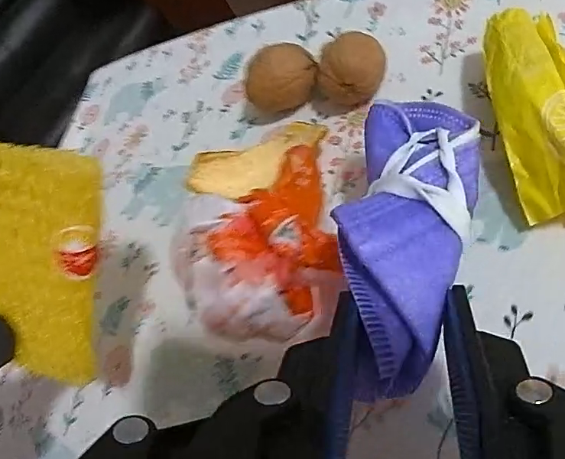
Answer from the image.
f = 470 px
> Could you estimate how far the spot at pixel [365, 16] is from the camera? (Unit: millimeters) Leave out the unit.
242
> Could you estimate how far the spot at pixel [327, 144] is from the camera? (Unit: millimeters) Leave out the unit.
215
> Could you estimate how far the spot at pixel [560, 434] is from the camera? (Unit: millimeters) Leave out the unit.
62
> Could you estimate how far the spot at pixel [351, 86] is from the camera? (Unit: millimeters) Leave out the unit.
201
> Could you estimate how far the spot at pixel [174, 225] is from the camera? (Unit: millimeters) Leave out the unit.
246
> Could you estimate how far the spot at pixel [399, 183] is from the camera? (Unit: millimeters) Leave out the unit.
131
